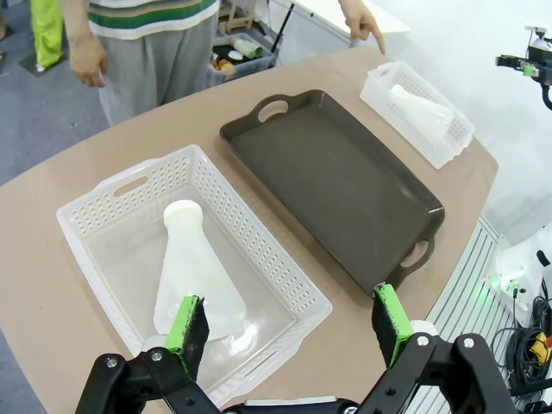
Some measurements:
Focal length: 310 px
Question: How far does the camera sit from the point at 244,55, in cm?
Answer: 204 centimetres.

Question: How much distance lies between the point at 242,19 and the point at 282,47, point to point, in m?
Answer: approx 0.66 metres

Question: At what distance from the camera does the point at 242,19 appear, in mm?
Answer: Estimated at 2318 millimetres.

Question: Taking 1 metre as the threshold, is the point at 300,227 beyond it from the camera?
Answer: No.

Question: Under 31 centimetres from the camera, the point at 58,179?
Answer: No.

